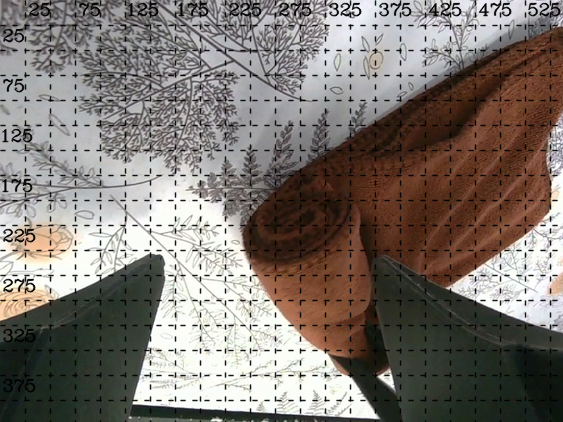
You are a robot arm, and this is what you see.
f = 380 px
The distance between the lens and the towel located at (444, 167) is 20 centimeters.
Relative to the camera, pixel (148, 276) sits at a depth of 13 centimeters.
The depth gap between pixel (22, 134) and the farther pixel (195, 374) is 11 centimeters.
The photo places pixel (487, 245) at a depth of 26 centimeters.
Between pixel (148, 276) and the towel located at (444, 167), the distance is 16 centimeters.
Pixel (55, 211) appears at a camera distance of 15 centimeters.
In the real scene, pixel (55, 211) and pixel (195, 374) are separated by 15 centimeters, point to point.
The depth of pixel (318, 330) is 19 centimeters.
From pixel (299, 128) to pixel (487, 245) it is 17 centimeters.
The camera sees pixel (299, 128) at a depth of 17 centimeters.
